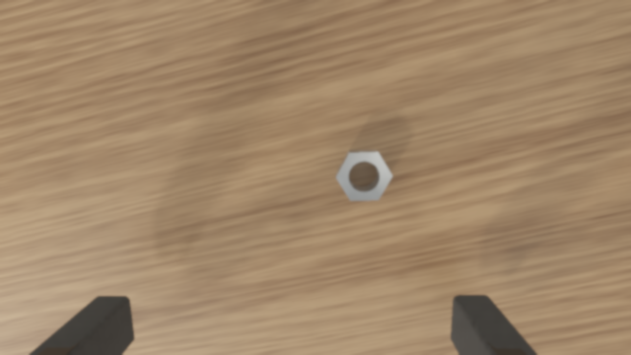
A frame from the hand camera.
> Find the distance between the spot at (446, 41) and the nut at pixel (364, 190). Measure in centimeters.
Approximately 4.4 cm.
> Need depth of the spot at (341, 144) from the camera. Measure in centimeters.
Approximately 10.3 cm.
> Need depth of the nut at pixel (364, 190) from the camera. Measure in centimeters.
Approximately 9.9 cm.
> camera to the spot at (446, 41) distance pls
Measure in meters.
Approximately 0.097 m.
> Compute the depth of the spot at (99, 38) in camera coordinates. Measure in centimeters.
Approximately 10.1 cm.
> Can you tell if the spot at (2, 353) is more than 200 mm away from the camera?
No.
